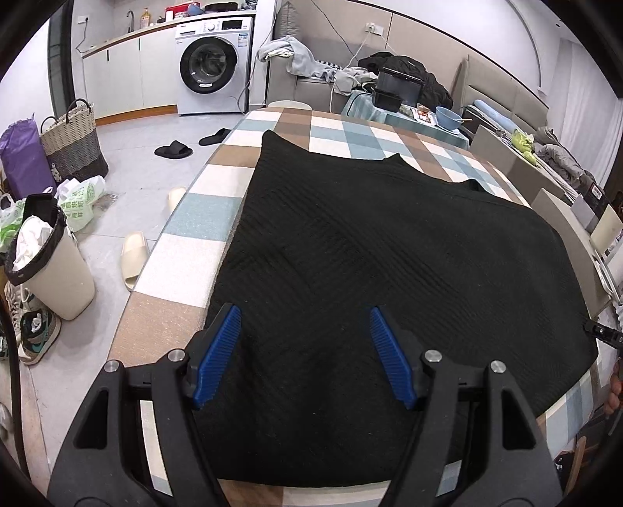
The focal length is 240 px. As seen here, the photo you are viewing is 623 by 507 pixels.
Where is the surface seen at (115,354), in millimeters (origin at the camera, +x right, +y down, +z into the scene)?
(-157, 91, 139)

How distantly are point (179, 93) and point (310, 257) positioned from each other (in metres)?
2.53

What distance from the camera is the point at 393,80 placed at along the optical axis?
4.004 ft

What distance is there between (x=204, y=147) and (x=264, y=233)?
63.88 inches

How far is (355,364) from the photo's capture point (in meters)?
0.15

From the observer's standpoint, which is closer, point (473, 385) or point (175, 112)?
point (473, 385)

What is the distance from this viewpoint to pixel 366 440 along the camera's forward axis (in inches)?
4.37

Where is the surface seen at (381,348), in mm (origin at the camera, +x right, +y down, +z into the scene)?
(36, 47, 99)

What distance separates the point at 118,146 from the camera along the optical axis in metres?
1.53

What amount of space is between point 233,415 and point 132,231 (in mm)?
1130

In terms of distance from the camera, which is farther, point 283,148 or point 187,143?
point 187,143

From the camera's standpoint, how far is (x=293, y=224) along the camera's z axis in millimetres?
223

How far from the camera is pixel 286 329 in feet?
0.54

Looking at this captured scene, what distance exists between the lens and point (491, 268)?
0.692 ft

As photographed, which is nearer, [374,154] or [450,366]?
[450,366]

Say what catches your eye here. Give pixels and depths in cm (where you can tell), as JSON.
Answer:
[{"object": "washing machine", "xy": [212, 66], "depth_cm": 170.4}, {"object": "checked tablecloth", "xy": [195, 211], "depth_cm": 26.4}, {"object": "black knit garment", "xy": [389, 250], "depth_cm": 21.5}, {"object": "woven basket", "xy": [72, 144]}, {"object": "bin", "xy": [51, 269]}]

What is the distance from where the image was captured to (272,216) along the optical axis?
0.23 metres

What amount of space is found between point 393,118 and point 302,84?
36.52 inches
